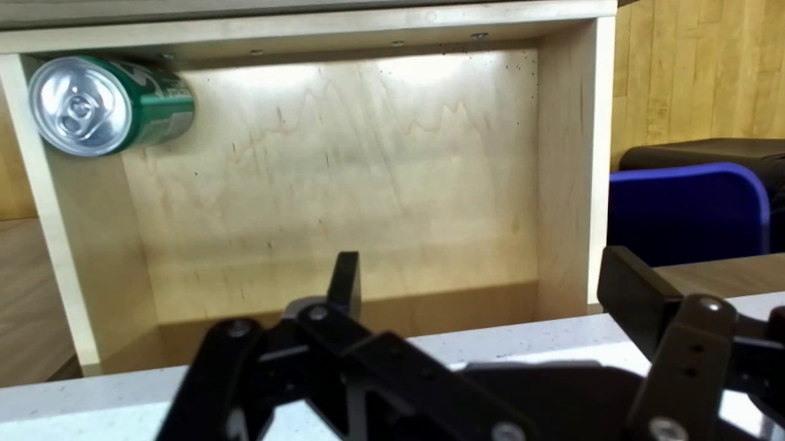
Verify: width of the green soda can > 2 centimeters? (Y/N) Y
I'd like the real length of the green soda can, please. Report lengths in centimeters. 10.6
